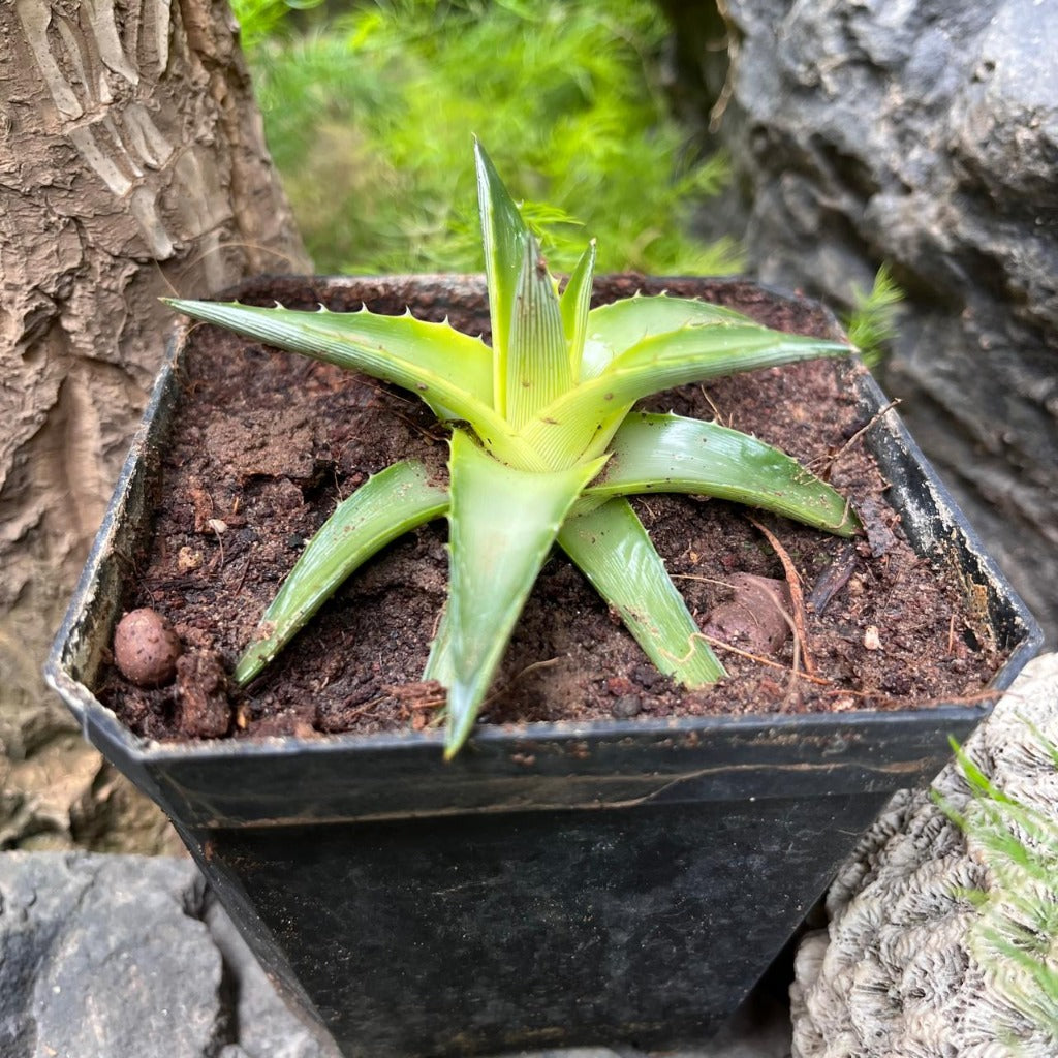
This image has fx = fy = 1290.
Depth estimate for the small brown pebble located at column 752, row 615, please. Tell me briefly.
Approximately 17.7 centimetres.
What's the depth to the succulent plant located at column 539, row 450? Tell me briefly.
Roughly 17.5 centimetres.
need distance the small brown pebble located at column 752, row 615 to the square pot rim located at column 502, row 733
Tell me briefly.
Approximately 4.5 centimetres.
